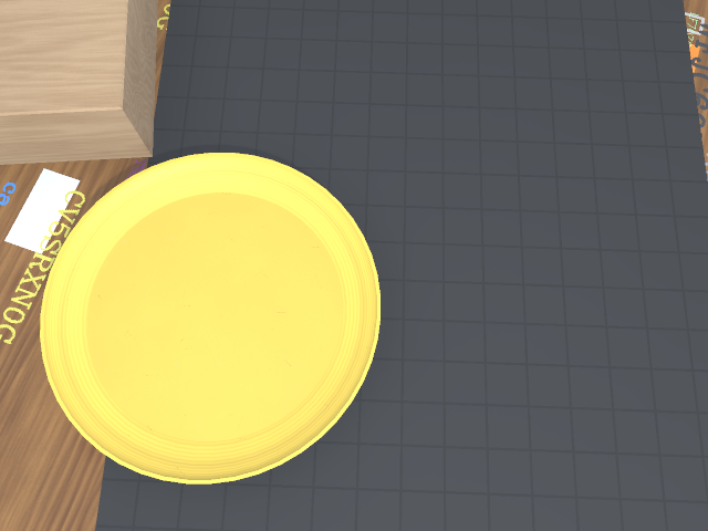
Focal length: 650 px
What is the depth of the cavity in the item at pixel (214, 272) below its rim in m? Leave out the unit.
0.008

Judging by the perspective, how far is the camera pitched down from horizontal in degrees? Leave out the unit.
73

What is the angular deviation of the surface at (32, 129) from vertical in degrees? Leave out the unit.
0

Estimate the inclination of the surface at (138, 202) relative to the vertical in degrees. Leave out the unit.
66

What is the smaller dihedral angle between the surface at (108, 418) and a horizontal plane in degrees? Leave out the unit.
23

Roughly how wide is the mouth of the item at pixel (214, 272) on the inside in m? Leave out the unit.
0.134

